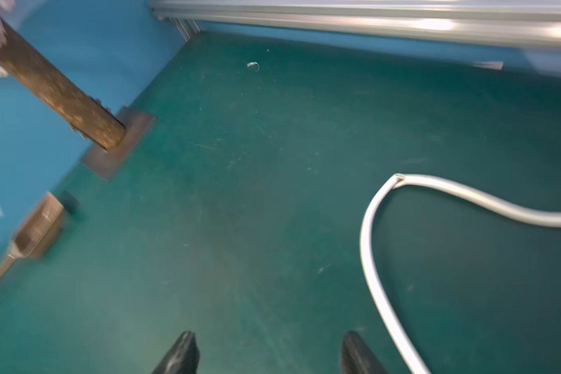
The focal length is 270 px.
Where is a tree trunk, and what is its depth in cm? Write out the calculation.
Location: (18, 57)
Opposite edges: (43, 101), (65, 76)
Apparent size = sqrt((65 - 43)^2 + (101 - 76)^2) = 33 px
Real size ≈ 5.3 cm
Distance = focal length * real size / apparent size = 270 * 5.3 / 33 = 43.4 cm
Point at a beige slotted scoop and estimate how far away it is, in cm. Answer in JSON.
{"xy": [34, 236], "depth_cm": 50.3}
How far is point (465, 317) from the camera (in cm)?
20.3
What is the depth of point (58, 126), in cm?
58.8
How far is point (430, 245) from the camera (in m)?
0.235
